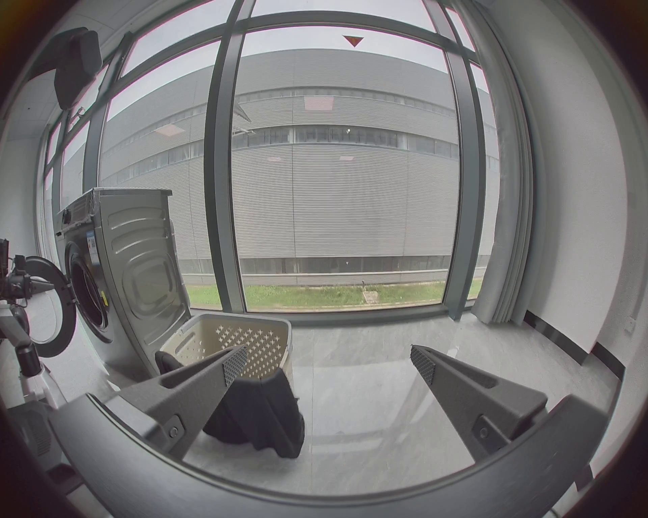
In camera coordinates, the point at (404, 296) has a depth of 111.7 centimeters.
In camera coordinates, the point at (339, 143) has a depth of 83.5 centimeters.
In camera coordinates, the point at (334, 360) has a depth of 78.4 centimeters.
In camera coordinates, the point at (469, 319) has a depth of 99.5 centimeters.
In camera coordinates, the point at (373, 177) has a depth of 89.9 centimeters.
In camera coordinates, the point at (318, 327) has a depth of 104.7 centimeters.
